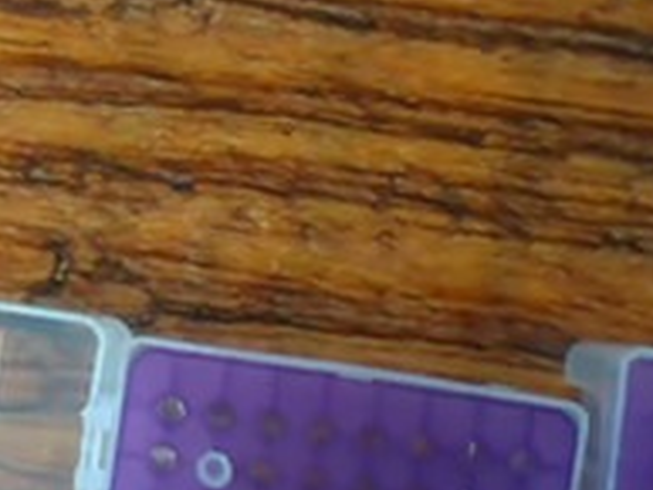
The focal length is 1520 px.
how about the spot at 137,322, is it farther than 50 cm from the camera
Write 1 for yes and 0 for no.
0
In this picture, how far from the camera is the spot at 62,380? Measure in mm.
about 304 mm
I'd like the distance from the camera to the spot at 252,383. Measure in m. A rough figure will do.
about 0.26 m
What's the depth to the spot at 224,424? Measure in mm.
about 264 mm
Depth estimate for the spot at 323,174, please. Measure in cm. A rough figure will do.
about 31 cm
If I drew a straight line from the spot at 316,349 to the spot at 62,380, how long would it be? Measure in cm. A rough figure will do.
about 5 cm
